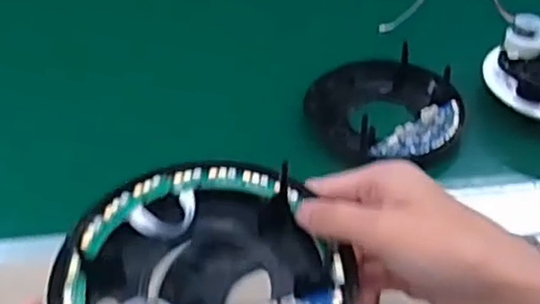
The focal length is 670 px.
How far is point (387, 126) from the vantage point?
517 mm

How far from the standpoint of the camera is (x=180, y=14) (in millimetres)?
772

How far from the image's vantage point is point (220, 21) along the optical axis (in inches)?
29.88

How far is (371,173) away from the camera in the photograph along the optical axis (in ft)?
1.029

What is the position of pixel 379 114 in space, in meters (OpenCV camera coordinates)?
(0.087, -0.030, 0.526)

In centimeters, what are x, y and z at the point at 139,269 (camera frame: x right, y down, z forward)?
(-5.8, 5.4, 31.6)

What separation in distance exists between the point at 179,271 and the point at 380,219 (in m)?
0.192

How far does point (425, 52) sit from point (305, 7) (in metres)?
0.173

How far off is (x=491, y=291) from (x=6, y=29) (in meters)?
0.690

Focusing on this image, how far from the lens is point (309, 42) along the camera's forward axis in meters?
0.720

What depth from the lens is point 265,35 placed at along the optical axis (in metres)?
0.740

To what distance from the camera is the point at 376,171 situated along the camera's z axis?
31.2 centimetres

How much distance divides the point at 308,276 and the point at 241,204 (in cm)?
5.7

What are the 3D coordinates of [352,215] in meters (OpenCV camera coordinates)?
(0.036, 0.028, 0.291)

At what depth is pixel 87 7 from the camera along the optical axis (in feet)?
2.596

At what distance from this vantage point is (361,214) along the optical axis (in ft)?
0.942
